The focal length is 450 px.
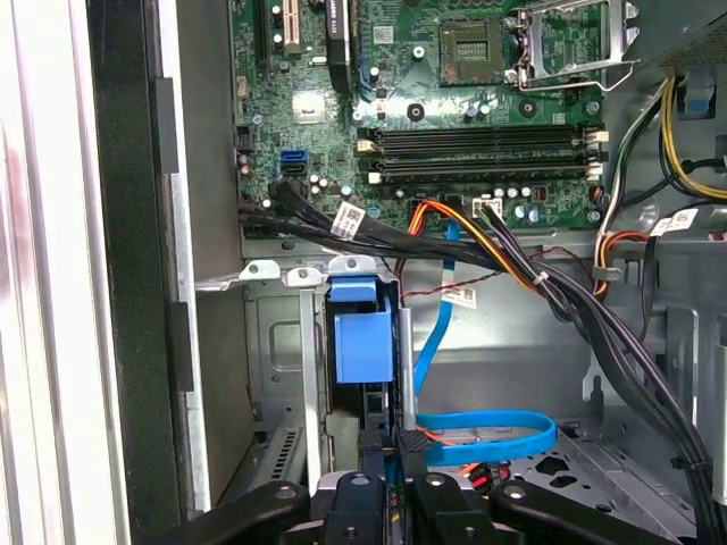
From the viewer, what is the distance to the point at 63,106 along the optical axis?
320 mm

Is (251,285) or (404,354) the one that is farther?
(251,285)

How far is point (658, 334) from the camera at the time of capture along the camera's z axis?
0.849 ft

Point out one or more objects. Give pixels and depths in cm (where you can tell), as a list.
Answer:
- blue flat cable (508, 449)
- drive cage (274, 341): 32.4 cm
- disk (365, 345): 16.8 cm
- motherboard (454, 112): 30.0 cm

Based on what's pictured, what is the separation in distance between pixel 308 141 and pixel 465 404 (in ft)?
0.719

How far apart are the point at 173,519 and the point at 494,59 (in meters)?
0.309

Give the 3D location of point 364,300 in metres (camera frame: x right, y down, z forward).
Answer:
(0.001, 0.008, 0.165)

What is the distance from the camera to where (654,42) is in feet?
0.837

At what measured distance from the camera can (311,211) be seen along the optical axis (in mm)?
243

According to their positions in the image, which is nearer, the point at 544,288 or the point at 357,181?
the point at 544,288

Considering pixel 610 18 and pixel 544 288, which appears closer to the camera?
pixel 544 288

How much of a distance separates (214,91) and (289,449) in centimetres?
22.1

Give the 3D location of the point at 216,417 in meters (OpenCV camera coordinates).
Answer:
(-0.076, 0.073, 0.235)

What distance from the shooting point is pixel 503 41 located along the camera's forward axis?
11.64 inches

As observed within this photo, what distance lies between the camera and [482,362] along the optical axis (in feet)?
1.083

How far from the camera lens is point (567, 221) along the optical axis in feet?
1.002

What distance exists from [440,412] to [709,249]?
0.199m

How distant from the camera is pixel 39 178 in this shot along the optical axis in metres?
0.325
